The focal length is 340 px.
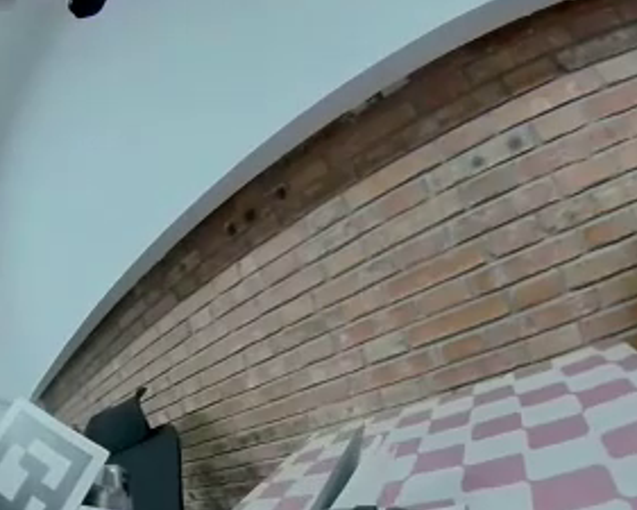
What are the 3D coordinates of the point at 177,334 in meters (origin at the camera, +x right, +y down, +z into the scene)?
(-0.492, 0.257, 1.152)

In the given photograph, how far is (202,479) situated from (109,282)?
81.4cm

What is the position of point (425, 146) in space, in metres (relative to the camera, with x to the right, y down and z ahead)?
(0.223, -0.242, 0.727)

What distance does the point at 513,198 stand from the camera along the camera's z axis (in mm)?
633

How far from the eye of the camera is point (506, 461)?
33.8 centimetres

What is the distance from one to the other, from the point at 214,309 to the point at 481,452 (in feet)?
2.85

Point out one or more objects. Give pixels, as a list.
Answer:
- tilted cover (343,468)

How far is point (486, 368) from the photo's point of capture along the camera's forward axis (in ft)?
2.13

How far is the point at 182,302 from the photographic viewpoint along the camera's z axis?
44.39 inches

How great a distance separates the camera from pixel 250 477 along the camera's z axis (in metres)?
1.02

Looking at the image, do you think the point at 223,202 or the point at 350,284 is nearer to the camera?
the point at 350,284

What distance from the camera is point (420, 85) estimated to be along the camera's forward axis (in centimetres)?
73.1

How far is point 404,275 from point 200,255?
2.112ft

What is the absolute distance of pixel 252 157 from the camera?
809 mm

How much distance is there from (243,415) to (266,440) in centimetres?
10.9

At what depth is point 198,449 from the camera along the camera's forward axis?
1151 millimetres

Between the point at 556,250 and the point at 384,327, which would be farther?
the point at 384,327

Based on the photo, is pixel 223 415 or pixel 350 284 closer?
pixel 350 284
